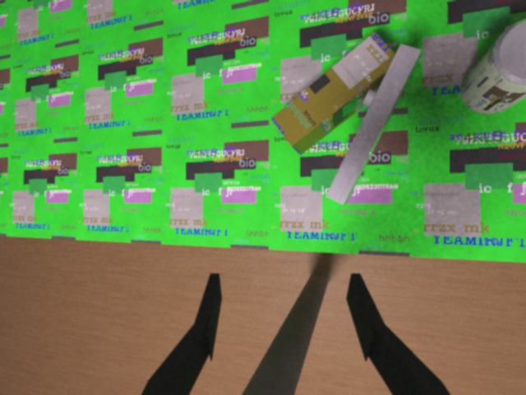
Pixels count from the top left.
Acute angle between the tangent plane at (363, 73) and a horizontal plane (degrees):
0
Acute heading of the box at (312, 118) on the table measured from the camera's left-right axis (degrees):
36
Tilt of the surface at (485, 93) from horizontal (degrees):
90
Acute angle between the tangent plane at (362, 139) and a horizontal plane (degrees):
0
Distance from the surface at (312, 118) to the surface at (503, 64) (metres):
0.215
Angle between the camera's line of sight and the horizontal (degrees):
73
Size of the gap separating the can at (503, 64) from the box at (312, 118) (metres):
0.091
